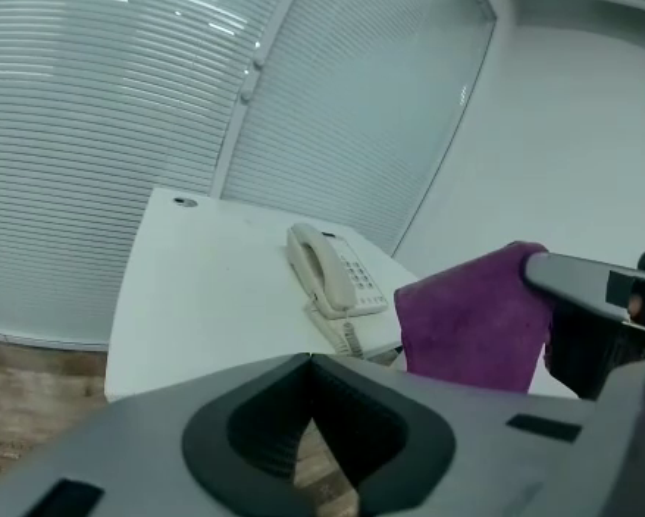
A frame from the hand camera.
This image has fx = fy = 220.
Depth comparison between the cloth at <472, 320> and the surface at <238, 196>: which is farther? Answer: The more distant is the surface at <238, 196>.
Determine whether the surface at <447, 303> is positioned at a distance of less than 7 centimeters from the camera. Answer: No
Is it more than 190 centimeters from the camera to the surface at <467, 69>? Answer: No
